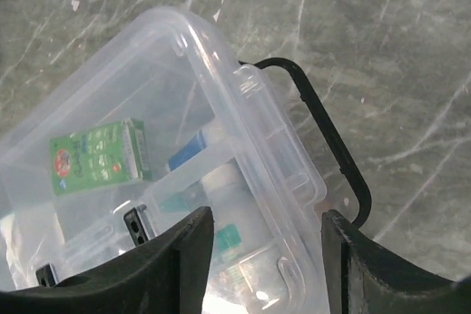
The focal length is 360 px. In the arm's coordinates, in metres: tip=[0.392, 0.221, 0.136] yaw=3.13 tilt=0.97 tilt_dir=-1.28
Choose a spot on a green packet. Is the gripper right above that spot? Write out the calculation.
Green packet: at (106, 155)
Where the gripper would land: (274, 211)
Offset right in the picture: about -0.095 m
Offset up in the picture: about 0.025 m
Picture right, in the arm's axes = (cos(yaw), sin(yaw)) = (cos(3.13), sin(3.13)) = (-1.000, 0.012)
Picture up, in the arm's axes = (-sin(yaw), cos(yaw)) = (-0.012, -1.000)
Move = offset right * picture right + offset up * picture up = -0.095 * (-1.000, 0.012) + 0.025 * (-0.012, -1.000) = (0.095, -0.026) m
Target = tip + move = (0.392, 0.221) + (0.095, -0.026) = (0.487, 0.195) m
Length of the move = sqrt(0.095^2 + (-0.026)^2) = 0.098 m
Lined up (within 0.02 m)? 0.098 >= 0.02, so no
